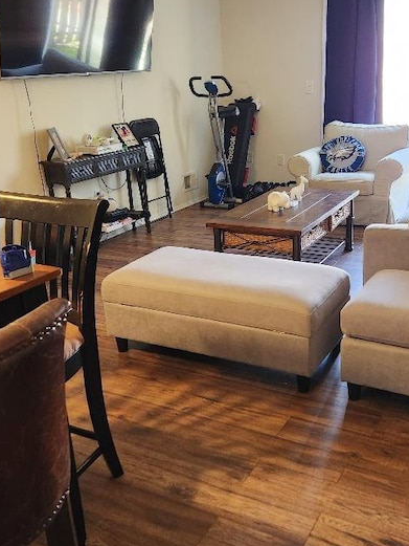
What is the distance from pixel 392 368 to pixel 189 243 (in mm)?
2838

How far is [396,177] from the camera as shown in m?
4.71

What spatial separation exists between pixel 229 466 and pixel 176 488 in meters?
0.21

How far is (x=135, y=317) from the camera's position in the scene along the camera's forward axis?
2.87m

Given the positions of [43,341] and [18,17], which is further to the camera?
[18,17]

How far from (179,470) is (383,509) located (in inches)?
28.5

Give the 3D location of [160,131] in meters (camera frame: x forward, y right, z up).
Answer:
(5.76, -0.43, 1.39)

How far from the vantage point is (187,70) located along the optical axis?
607 cm

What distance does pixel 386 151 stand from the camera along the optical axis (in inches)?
207

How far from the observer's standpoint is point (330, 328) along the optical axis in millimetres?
2563

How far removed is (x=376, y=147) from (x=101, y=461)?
4.14 meters

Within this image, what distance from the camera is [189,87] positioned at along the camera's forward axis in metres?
5.97

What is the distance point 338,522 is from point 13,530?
1099mm

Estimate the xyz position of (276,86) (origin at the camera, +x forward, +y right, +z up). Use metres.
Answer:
(6.33, 0.80, 2.04)

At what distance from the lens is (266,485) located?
1.98 m

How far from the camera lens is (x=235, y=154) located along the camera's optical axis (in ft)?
20.5

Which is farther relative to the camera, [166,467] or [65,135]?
[65,135]

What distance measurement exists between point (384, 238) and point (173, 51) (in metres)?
3.79

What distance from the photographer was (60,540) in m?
1.26

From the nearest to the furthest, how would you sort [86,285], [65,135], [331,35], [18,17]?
[86,285] → [18,17] → [65,135] → [331,35]

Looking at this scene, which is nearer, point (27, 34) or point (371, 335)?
point (371, 335)

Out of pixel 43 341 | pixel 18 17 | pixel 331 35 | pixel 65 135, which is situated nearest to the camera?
pixel 43 341

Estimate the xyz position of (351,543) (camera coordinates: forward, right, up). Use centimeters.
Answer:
(171, 45, -82)
